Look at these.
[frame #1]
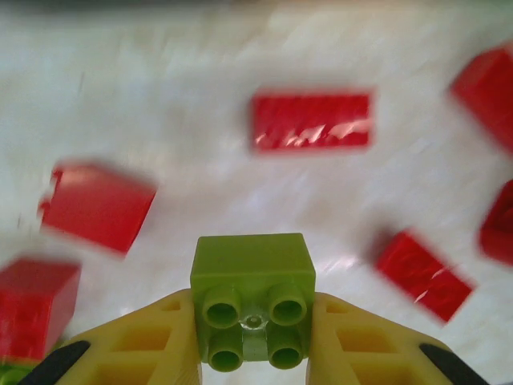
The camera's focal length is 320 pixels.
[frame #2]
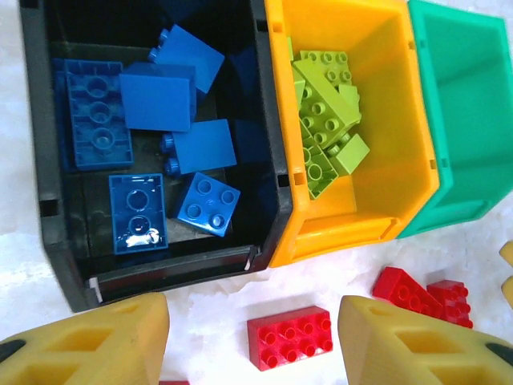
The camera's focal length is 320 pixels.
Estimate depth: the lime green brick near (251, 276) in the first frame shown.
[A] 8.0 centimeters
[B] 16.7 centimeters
[A] 8.0 centimeters
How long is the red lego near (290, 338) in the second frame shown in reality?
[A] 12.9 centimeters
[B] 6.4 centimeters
[B] 6.4 centimeters
